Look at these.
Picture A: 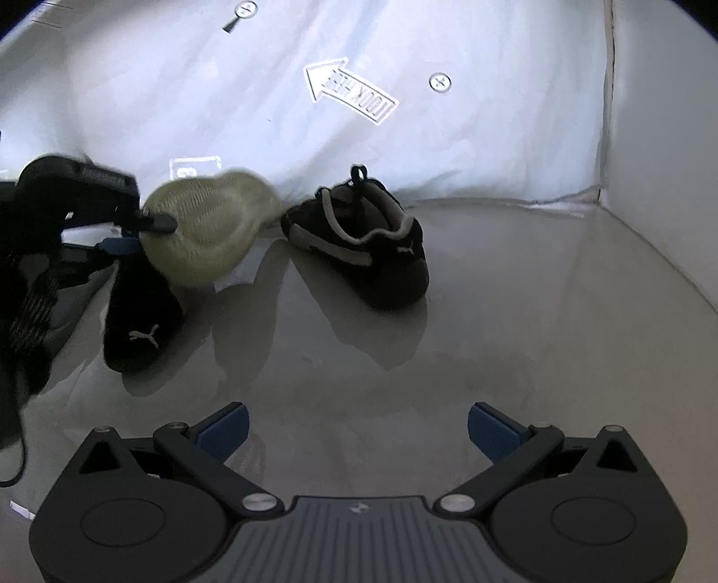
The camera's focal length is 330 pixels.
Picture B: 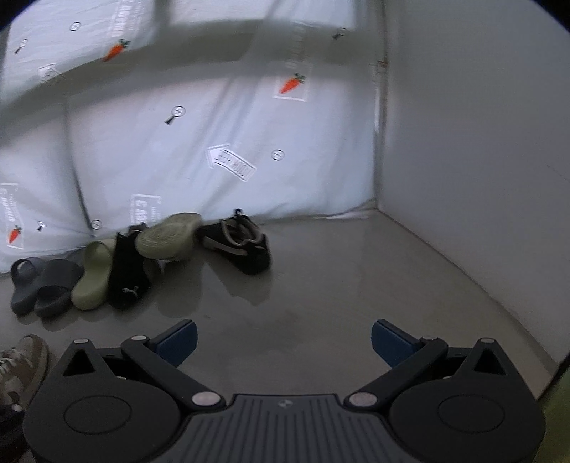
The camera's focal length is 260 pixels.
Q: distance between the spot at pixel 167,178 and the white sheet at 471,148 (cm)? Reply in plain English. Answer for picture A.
Best guess: 45.5 centimetres.
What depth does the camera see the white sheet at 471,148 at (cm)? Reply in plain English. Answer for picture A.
Looks like 42.8 centimetres.
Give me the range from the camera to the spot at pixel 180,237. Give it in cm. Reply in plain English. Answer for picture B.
49.7 centimetres or so.
